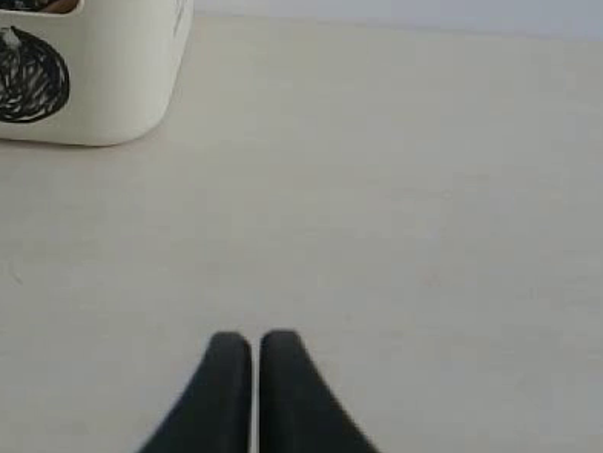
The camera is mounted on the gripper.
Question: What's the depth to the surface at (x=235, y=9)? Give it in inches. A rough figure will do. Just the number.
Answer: 26

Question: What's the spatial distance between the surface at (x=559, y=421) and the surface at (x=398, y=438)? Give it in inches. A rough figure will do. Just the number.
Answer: 3

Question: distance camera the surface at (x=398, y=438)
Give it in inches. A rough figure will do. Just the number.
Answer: 13

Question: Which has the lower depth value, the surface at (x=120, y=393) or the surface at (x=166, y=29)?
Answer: surface at (x=120, y=393)

